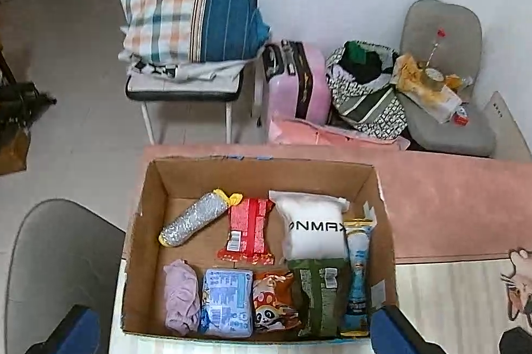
If the length of the pink cloth near (180, 285) is found by multiplying the length of the pink suitcase near (295, 67) by some factor, would a factor smaller than 1 be wrong?
no

If a robot planned a grasp for the pink cloth near (180, 285) assuming it was the size of the pink suitcase near (295, 67), would it overestimate or underestimate the object's width?
overestimate

